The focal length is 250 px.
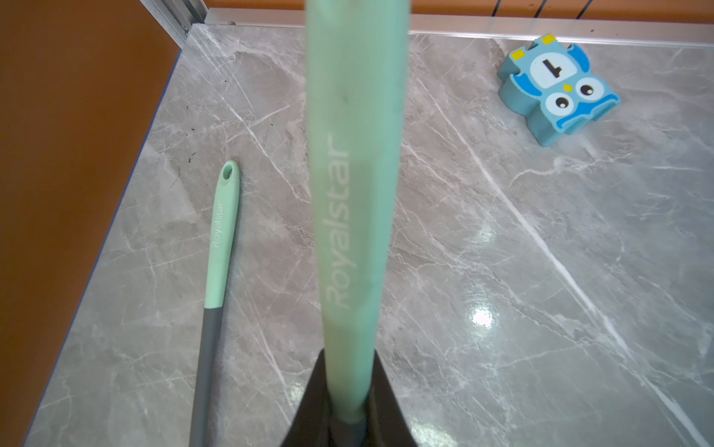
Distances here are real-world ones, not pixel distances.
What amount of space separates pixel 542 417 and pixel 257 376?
0.181m

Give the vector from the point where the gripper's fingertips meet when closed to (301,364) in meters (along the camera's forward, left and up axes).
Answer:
(0.077, 0.034, -0.043)

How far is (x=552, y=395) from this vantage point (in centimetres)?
15.0

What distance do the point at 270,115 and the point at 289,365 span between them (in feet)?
0.627

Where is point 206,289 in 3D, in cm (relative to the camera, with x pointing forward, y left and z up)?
(18.2, 10.4, -4.7)

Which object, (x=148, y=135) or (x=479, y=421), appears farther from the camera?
(x=148, y=135)

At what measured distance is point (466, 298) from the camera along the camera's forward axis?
168mm

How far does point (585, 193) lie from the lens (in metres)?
0.174

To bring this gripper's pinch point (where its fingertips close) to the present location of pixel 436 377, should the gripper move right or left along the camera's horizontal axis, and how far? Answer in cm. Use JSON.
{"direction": "right", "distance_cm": 5.6}

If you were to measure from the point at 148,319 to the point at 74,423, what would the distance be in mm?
83

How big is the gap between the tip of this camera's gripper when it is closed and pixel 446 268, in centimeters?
10.6

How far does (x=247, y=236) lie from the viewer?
20.0 cm

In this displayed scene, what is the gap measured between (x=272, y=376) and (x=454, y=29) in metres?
0.306

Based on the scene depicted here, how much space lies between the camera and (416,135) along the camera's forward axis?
0.201 meters

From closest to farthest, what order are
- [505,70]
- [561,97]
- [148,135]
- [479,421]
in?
[479,421] → [561,97] → [505,70] → [148,135]

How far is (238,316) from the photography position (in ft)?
0.611

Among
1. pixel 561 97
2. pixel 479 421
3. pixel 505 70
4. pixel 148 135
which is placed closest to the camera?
pixel 479 421

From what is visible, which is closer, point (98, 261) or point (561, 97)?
point (561, 97)

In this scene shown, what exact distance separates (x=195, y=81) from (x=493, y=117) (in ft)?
0.900

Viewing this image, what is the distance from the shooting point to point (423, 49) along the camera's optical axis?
21.9 cm

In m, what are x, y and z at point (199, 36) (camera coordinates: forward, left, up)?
(0.259, 0.155, 0.178)

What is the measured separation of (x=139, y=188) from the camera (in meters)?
0.225

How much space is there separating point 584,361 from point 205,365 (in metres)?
0.242

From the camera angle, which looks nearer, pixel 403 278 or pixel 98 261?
pixel 403 278

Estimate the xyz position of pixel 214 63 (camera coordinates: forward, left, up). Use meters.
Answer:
(0.247, 0.134, 0.145)

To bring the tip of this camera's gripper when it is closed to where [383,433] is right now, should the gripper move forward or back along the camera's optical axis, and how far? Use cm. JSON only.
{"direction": "back", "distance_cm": 3.6}

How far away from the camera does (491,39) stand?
0.213 m
